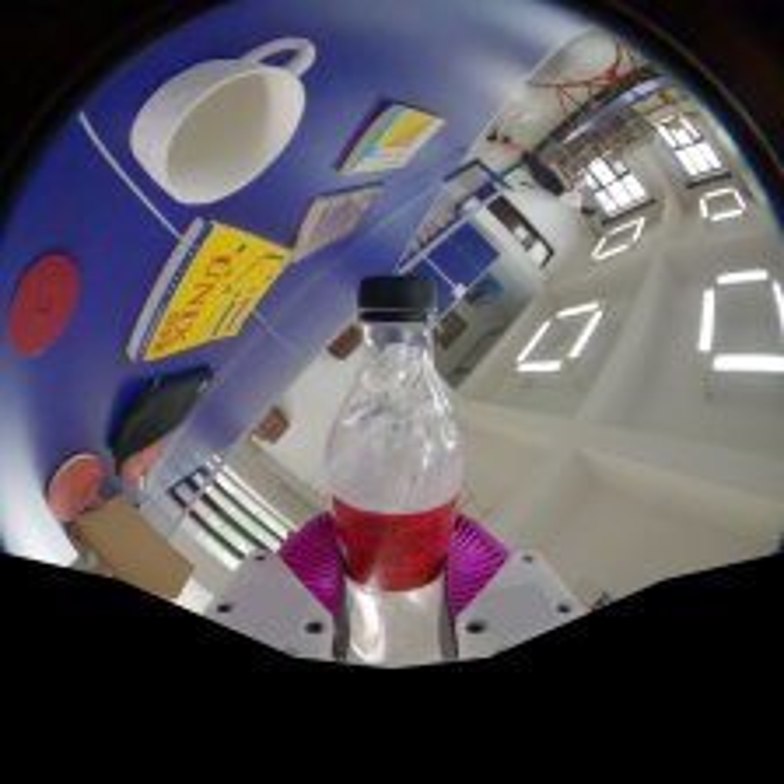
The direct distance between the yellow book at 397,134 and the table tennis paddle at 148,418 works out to 60.9cm.
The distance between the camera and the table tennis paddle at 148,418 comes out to 38.8cm.
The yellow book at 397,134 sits 34.5cm from the camera.
